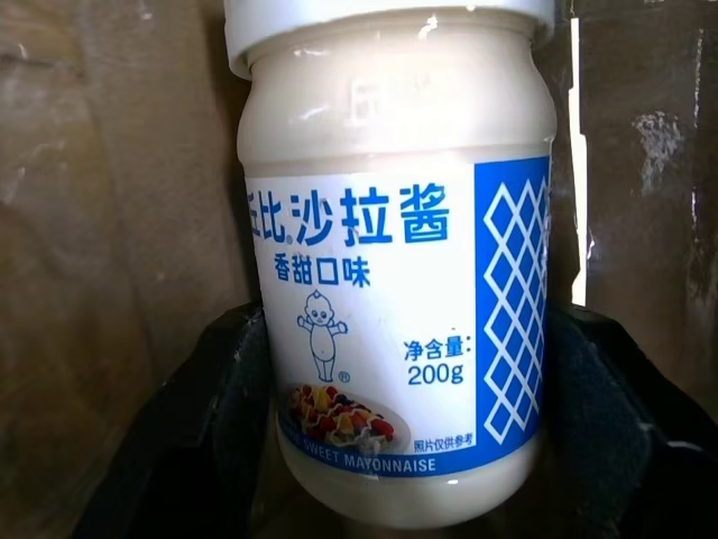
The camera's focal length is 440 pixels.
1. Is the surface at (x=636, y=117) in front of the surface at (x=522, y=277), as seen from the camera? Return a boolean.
False
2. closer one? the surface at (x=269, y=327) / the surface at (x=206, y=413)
The surface at (x=206, y=413)
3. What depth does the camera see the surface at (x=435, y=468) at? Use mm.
Roughly 73 millimeters
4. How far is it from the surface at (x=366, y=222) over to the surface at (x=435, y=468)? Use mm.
Roughly 42 millimeters
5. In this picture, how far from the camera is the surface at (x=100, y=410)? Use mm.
Roughly 79 millimeters
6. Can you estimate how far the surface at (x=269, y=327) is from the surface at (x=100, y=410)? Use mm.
Roughly 34 millimeters
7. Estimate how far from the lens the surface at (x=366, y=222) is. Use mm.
Roughly 65 millimeters
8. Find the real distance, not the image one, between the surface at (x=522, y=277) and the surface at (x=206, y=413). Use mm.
Roughly 52 millimeters
